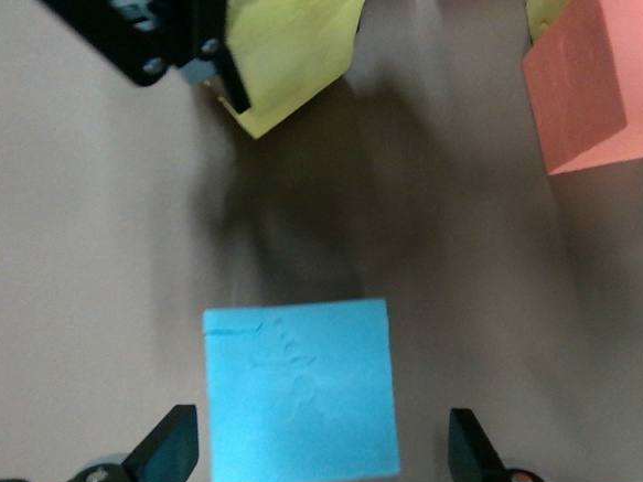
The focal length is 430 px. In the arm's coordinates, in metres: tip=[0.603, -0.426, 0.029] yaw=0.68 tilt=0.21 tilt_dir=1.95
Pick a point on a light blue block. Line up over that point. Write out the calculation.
Light blue block: pixel (298, 398)
Going straight down, the gripper lands at: (323, 431)
Offset right in the image ≈ -0.008 m
Offset up in the image ≈ 0.017 m
Image right, in the arm's axes = (cos(yaw), sin(yaw)) = (cos(0.68), sin(0.68)) = (0.778, 0.629)
Image up, in the arm's axes = (-sin(yaw), cos(yaw)) = (-0.629, 0.778)
Move = offset right × image right + offset up × image up = -0.008 × (0.778, 0.629) + 0.017 × (-0.629, 0.778) = (-0.017, 0.008) m
Target = tip + move = (0.603, -0.426) + (-0.017, 0.008) = (0.586, -0.418) m
Distance to move = √((-0.017)² + 0.008²) = 0.019 m
Lined up already (within 0.02 m)? 0.019 < 0.02, so yes
